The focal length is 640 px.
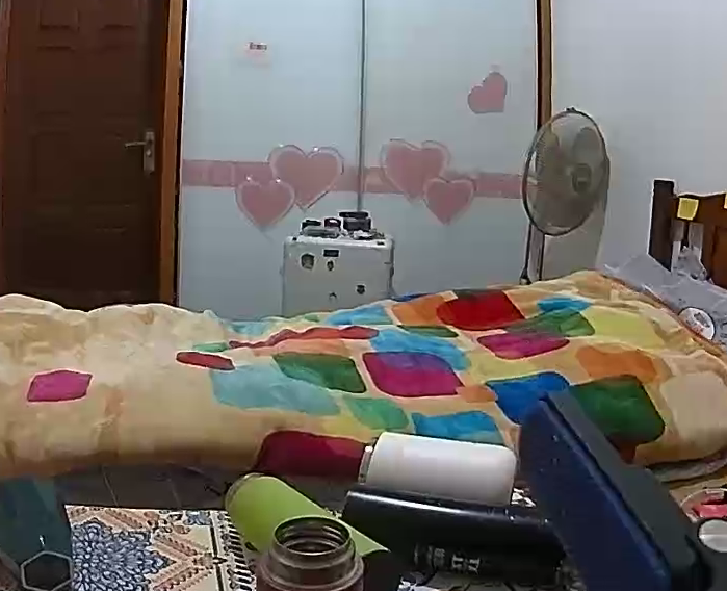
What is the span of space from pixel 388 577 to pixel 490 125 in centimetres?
233.8

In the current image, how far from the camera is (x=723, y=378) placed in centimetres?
112.1

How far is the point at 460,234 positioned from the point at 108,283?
1.65 m

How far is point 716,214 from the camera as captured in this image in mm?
1634

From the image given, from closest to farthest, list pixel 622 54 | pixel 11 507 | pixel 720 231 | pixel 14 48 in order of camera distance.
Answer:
pixel 11 507
pixel 720 231
pixel 622 54
pixel 14 48

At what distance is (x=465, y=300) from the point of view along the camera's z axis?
147.0 cm

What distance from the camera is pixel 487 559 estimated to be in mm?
485

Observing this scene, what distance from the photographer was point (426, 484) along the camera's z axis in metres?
0.56

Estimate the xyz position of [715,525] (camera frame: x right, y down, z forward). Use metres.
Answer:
(0.053, 0.035, 0.080)

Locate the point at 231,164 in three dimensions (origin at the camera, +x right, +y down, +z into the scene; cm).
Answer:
(-49.8, -49.4, 235.4)

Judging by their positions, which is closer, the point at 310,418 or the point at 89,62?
the point at 310,418

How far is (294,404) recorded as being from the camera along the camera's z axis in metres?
0.88

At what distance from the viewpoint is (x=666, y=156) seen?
187.3 centimetres

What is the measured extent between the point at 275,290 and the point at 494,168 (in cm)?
102.8

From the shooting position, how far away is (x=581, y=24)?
2276 mm

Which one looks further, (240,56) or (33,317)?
(240,56)

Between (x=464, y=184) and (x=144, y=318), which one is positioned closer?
(x=144, y=318)

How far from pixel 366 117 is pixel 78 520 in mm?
2117

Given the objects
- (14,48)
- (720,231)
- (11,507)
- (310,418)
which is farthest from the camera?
(14,48)

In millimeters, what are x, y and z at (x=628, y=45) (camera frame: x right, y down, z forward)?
(967, -835, 1996)

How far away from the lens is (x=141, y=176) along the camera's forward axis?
2815 mm

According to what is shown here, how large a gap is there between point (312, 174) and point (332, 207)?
15.1 cm

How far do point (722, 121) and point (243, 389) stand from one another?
152.9 centimetres
